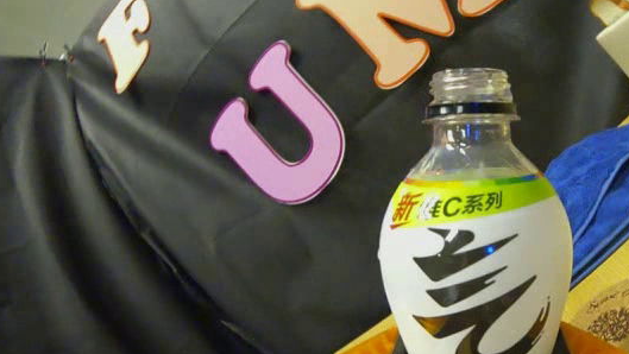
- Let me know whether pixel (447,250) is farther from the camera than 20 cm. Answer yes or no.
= no
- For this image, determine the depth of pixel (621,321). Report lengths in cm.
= 14.9
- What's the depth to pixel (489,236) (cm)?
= 8.2
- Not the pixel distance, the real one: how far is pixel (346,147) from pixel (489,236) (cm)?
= 66.2
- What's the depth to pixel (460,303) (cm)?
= 8.6
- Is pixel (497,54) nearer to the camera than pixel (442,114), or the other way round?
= pixel (442,114)
